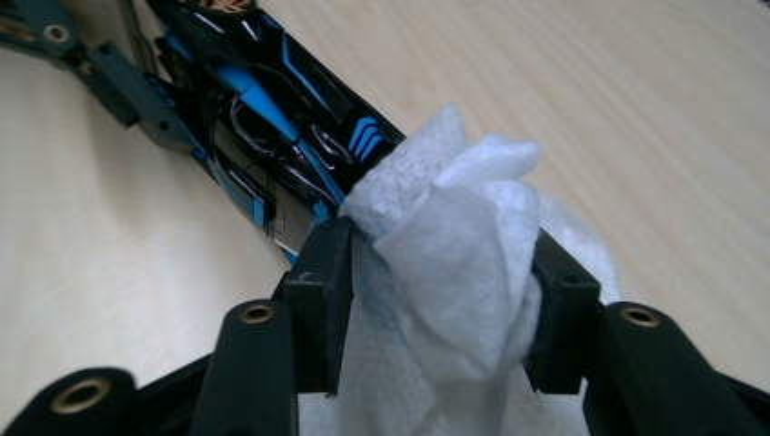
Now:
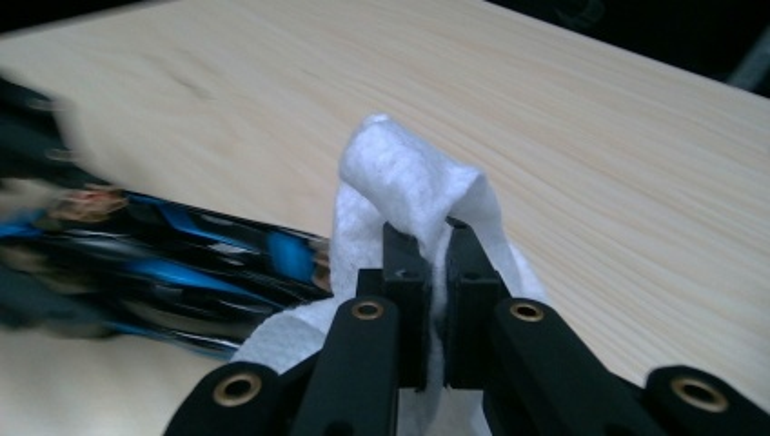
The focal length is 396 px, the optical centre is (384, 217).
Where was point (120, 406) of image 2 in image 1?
[229, 221]
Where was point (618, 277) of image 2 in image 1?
[740, 278]
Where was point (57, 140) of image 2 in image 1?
moved
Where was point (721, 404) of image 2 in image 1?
on the gripper
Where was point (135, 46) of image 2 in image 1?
out of view
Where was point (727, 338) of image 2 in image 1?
out of view
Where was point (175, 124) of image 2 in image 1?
out of view
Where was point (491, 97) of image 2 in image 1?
[652, 53]
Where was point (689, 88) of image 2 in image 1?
out of view
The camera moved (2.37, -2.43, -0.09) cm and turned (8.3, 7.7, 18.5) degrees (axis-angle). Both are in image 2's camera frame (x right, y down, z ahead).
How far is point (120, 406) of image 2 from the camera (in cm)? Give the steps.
Same point in image 1: (229, 221)
Lens distortion: small
Corrected for the turn = (229, 221) rotated by (-8.3, -7.7, -18.5) degrees = (180, 343)
Disparity in y = 343 - 406 = -63 px
Pixels from centre = 343 - 217 = 126 px
Depth = (focal length * move down - pixels from centre * move ahead) / disparity = (396 * (-2.43) - 126 * (-0.09)) / (-63) = (-962.28 - (-11.34)) / (-63) = -950.94 / (-63) = 15.1 cm
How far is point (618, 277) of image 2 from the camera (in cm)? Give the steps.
Same point in image 1: (740, 278)
Lens distortion: small
Corrected for the turn = (740, 278) rotated by (-8.3, -7.7, -18.5) degrees = (667, 229)
Disparity in x = 667 - 618 = 49 px
Pixels from centre = 667 - 384 = 283 px
Depth = (focal length * move right - pixels from centre * move ahead) / disparity = (396 * 2.37 - 283 * (-0.09)) / 49 = (938.52 - (-25.47)) / 49 = 963.99 / 49 = 19.7 cm
